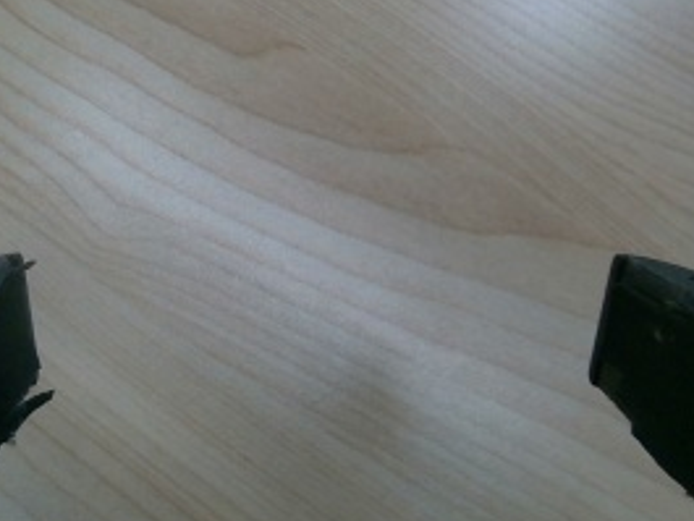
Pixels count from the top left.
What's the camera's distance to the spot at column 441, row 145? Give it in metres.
approximately 0.162 metres
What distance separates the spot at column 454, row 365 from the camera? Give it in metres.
approximately 0.148 metres
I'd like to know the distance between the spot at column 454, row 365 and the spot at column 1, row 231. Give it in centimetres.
approximately 11.5 centimetres
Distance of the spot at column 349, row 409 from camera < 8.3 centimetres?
nope
